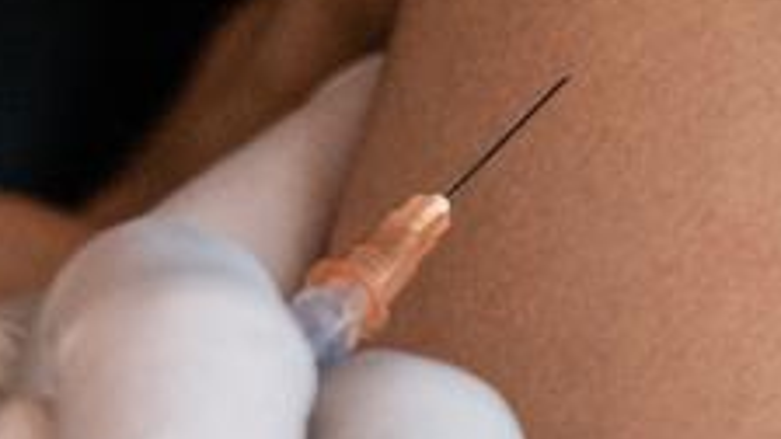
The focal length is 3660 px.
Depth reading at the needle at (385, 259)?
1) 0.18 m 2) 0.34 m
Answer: 2) 0.34 m
